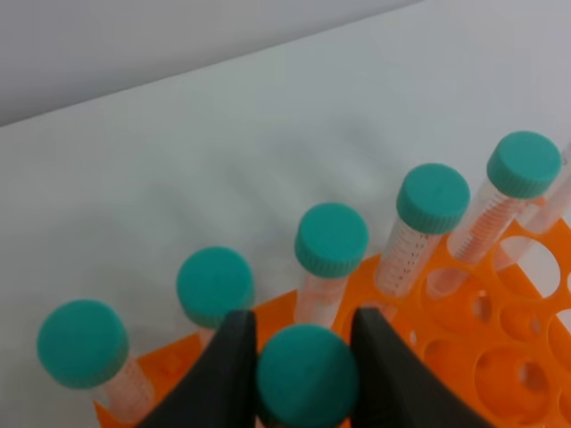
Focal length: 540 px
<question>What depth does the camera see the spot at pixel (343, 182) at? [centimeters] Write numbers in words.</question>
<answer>thirty-three centimetres</answer>
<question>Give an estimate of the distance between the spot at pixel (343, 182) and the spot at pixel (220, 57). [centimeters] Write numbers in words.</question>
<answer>thirteen centimetres</answer>
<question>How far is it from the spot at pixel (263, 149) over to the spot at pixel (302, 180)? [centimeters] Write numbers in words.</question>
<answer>three centimetres</answer>
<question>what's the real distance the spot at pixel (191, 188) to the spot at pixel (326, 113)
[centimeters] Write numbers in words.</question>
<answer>ten centimetres</answer>
